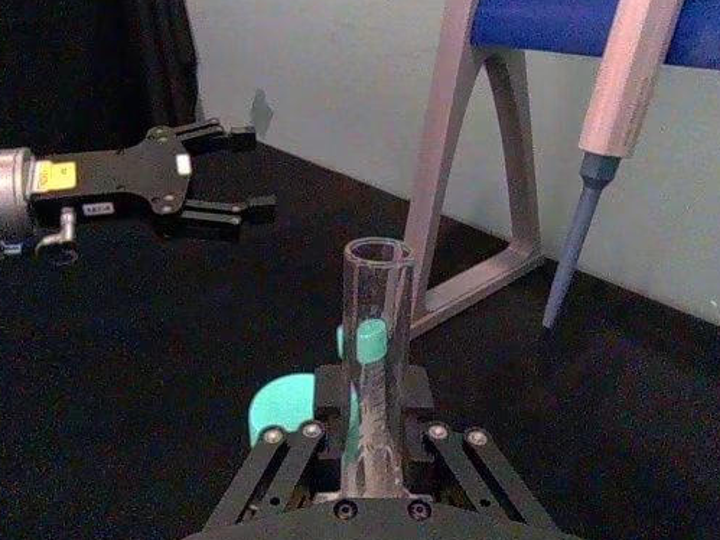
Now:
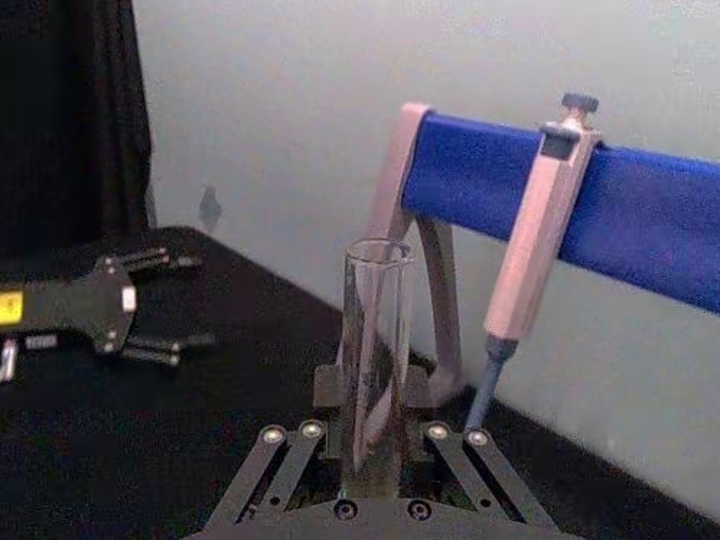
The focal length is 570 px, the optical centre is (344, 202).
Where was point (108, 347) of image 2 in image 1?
[167, 209]
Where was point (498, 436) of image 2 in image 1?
[583, 303]
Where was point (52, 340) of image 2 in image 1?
[109, 207]
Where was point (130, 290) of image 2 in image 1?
[184, 157]
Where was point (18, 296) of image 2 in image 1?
[71, 165]
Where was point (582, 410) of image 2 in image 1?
[677, 271]
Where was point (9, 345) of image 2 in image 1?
[66, 212]
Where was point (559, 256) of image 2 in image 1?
[666, 60]
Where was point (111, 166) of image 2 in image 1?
[158, 80]
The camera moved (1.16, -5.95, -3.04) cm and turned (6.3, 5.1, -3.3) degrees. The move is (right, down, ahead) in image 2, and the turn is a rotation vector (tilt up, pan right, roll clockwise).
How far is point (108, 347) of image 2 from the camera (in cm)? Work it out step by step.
In image 1: (167, 209)
Lens distortion: small
Corrected for the turn = (167, 209) rotated by (-6.3, -5.1, 3.3) degrees = (106, 261)
Shift in y = 261 - 347 = -86 px
Pixels from centre = 261 - 202 = 59 px
Depth = (focal length * move down - pixels from centre * move ahead) / shift = (570 * (-5.95) - 59 * (-3.04)) / (-86) = (-3391.5 - (-179.36)) / (-86) = -3212.14 / (-86) = 37.4 cm
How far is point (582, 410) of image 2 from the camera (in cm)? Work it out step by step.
In image 1: (677, 271)
Lens distortion: small
Corrected for the turn = (677, 271) rotated by (-6.3, -5.1, 3.3) degrees = (612, 348)
Shift in y = 348 - 410 = -62 px
Pixels from centre = 348 - 202 = 146 px
Depth = (focal length * move down - pixels from centre * move ahead) / shift = (570 * (-5.95) - 146 * (-3.04)) / (-62) = (-3391.5 - (-443.84)) / (-62) = -2947.66 / (-62) = 47.5 cm
